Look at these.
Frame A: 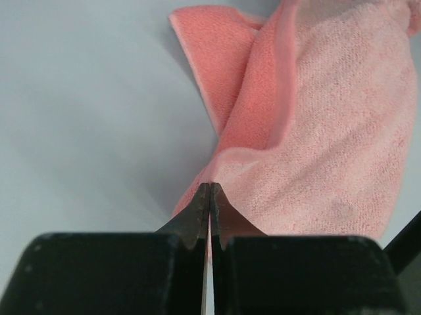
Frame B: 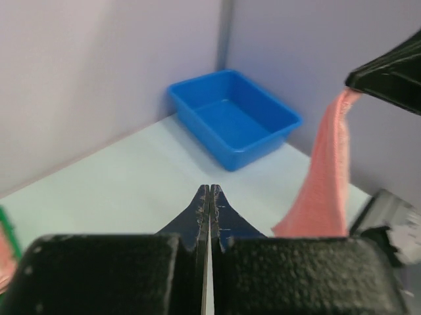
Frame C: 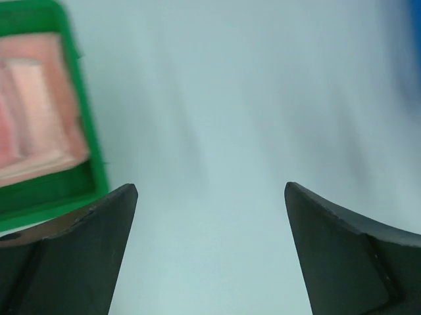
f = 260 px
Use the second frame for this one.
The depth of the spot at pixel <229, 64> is 102.3 centimetres.
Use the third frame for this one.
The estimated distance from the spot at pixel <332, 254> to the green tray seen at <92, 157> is 27.2 centimetres.
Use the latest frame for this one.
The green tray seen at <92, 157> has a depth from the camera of 29.2 centimetres.
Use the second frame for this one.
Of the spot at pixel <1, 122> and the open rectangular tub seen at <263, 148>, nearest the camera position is the spot at pixel <1, 122>.
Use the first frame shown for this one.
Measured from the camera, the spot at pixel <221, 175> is 19.3 centimetres away.
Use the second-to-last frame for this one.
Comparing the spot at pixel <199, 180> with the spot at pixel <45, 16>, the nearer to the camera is the spot at pixel <45, 16>.
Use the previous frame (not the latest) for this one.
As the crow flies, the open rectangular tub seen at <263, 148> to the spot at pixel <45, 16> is 63.7 centimetres.
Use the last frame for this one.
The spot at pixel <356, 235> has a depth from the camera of 7.6 centimetres.
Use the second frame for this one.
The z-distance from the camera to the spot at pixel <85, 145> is 78.5 centimetres.
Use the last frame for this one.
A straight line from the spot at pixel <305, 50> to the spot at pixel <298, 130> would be 13.1 centimetres long.
